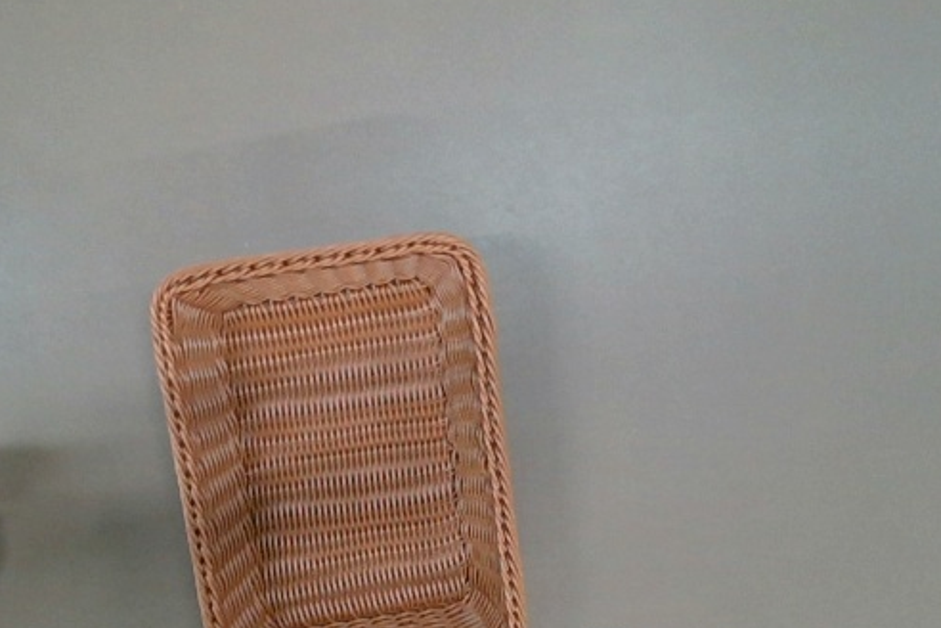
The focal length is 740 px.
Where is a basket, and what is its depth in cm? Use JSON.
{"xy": [328, 376], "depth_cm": 59.2}
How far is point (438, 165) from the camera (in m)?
0.574
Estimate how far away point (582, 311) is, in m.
0.587
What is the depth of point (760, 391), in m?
0.593
